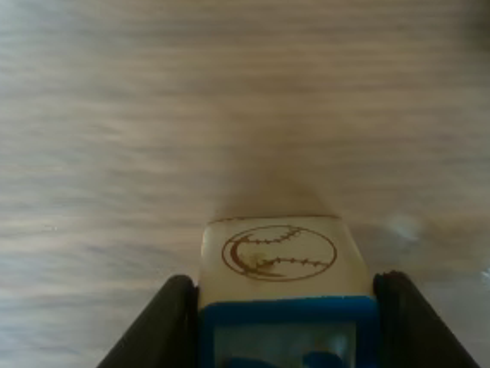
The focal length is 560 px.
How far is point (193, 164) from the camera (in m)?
0.110
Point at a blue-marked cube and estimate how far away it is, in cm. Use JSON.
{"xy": [289, 312], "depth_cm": 8.1}
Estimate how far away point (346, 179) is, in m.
0.114
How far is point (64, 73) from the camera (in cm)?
10.3
